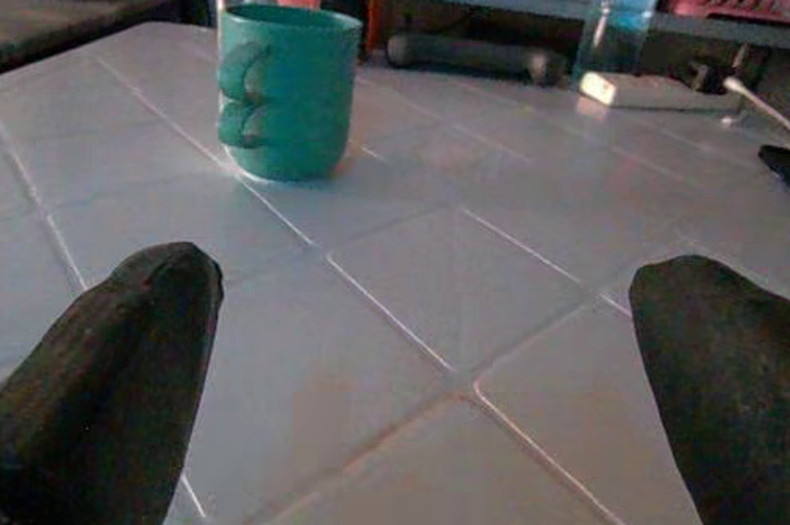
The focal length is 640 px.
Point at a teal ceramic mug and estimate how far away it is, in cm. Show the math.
Pixel: (287, 57)
Opposite edges: (219, 86), (351, 100)
Span in pixels = sqrt((351 - 219)**2 + (100 - 86)**2) = 133 px
True span ~ 7.4 cm
Distance from the camera = focal length * true span / span in pixels = 640 * 7.4 / 133 = 35.6 cm
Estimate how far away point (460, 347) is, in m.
0.26
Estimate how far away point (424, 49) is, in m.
0.68
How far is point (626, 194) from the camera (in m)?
0.44
